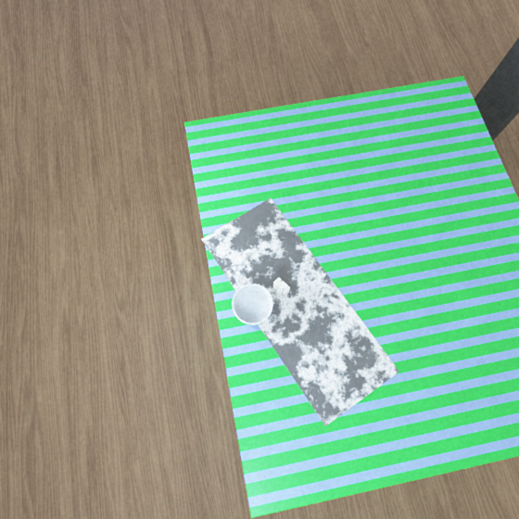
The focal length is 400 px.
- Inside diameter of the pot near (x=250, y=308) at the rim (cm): 10.8 cm
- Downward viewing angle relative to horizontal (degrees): 72 deg
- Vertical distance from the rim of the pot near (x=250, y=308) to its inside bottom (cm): 4.9 cm
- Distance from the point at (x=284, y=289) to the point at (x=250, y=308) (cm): 11.6 cm
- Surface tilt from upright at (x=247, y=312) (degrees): 90 deg
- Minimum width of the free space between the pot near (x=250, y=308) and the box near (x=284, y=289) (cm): 2.8 cm
